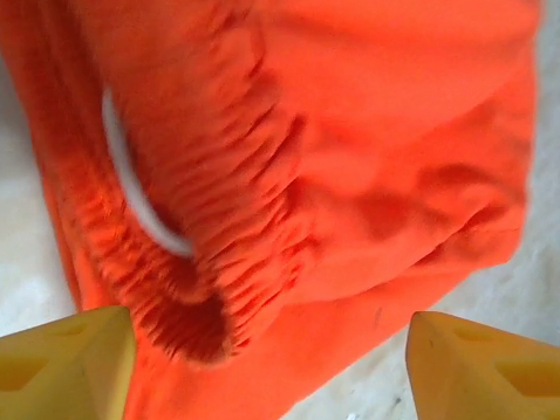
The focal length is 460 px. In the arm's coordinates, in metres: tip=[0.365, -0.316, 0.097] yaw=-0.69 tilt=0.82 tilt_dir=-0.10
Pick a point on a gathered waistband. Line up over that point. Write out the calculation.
Gathered waistband: pixel (217, 219)
Going straight down, the gripper lands at: (157, 280)
Offset right in the image ≈ 0.007 m
Offset up in the image ≈ 0.020 m
Image right, in the arm's axes = (cos(yaw), sin(yaw)) = (cos(-0.69), sin(-0.69)) = (0.771, -0.637)
Image up, in the arm's axes = (-sin(yaw), cos(yaw)) = (0.637, 0.771)
Move = offset right · image right + offset up · image up = 0.007 · (0.771, -0.637) + 0.020 · (0.637, 0.771) = (0.018, 0.011) m
Target = tip + move = (0.365, -0.316) + (0.018, 0.011) = (0.383, -0.305) m
Length of the move = √(0.018² + 0.011²) = 0.021 m
Lined up to begin with (within 0.02 m)? 0.021 ≥ 0.02, so no
